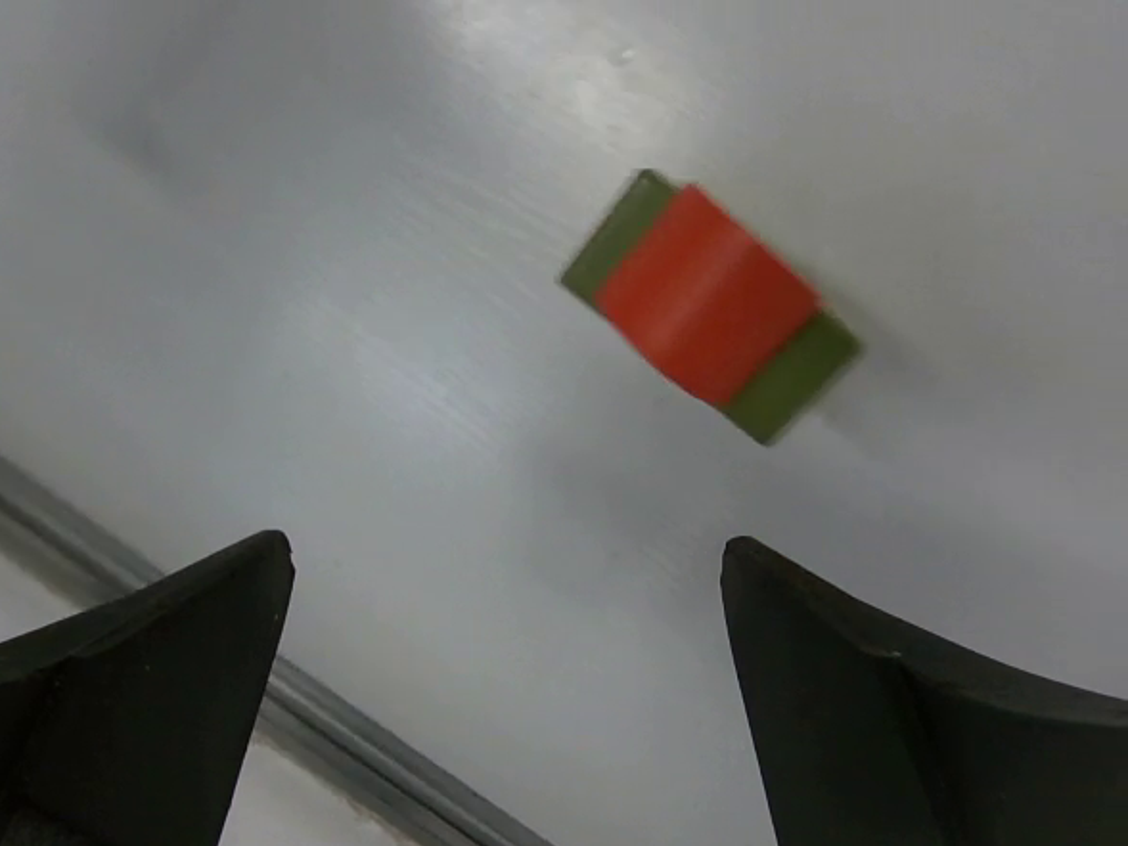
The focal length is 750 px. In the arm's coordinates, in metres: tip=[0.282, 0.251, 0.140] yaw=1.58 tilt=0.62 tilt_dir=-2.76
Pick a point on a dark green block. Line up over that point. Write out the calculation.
Dark green block: pixel (788, 383)
Spot straight below the gripper: (606, 408)
Error right in the picture ≈ 0.053 m
Error up in the picture ≈ 0.030 m
Picture right, in the arm's axes = (cos(yaw), sin(yaw)) = (cos(1.58), sin(1.58)) = (-0.009, 1.000)
Picture up, in the arm's axes = (-sin(yaw), cos(yaw)) = (-1.000, -0.009)
Move = error right * picture right + error up * picture up = 0.053 * (-0.009, 1.000) + 0.030 * (-1.000, -0.009) = (-0.030, 0.053) m
New position = tip + move = (0.282, 0.251) + (-0.030, 0.053) = (0.252, 0.304) m
Length of the move = sqrt((-0.030)^2 + 0.053^2) = 0.061 m
Lined up before the move (within 0.02 m)? 0.061 >= 0.02, so no
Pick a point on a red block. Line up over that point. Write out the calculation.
Red block: pixel (707, 299)
Spot straight below the gripper: (606, 408)
Error right in the picture ≈ 0.036 m
Error up in the picture ≈ 0.048 m
Picture right, in the arm's axes = (cos(yaw), sin(yaw)) = (cos(1.58), sin(1.58)) = (-0.009, 1.000)
Picture up, in the arm's axes = (-sin(yaw), cos(yaw)) = (-1.000, -0.009)
Move = error right * picture right + error up * picture up = 0.036 * (-0.009, 1.000) + 0.048 * (-1.000, -0.009) = (-0.048, 0.036) m
New position = tip + move = (0.282, 0.251) + (-0.048, 0.036) = (0.234, 0.287) m
Length of the move = sqrt((-0.048)^2 + 0.036^2) = 0.060 m
Lined up before the move (within 0.02 m)? 0.060 >= 0.02, so no
